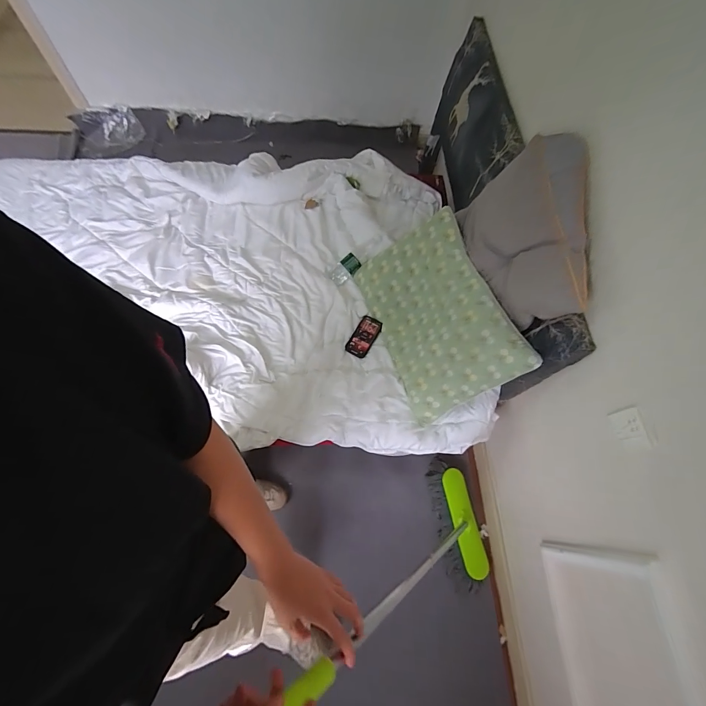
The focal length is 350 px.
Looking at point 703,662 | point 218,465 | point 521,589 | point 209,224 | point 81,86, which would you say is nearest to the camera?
point 218,465

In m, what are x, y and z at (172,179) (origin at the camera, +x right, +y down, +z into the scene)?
(-0.760, -0.727, 1.456)

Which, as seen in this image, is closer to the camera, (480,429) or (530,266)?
(530,266)

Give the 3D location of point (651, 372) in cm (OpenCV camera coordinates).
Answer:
(77.2, 5.1, 89.7)

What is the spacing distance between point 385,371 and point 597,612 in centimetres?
88.4

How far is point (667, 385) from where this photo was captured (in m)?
0.88

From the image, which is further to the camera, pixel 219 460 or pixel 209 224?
pixel 209 224

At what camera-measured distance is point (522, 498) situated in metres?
1.16

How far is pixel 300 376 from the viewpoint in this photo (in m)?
1.11

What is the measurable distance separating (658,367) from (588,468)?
352 millimetres

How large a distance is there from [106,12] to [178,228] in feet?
4.21

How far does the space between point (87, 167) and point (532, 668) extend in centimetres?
248.0

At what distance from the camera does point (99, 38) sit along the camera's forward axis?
179.6 centimetres

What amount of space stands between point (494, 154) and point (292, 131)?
1.43 meters

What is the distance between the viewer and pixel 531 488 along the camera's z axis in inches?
45.12

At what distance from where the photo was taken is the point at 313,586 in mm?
471

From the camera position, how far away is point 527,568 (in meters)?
1.12

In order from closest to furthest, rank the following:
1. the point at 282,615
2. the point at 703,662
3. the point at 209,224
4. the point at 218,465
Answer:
the point at 218,465, the point at 282,615, the point at 703,662, the point at 209,224

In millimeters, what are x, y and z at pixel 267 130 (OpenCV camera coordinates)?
(-512, -1341, 2086)

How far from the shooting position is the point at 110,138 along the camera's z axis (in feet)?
7.03

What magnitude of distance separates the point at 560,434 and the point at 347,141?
1.99 meters

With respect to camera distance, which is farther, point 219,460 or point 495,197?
point 495,197

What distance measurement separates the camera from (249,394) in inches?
42.24
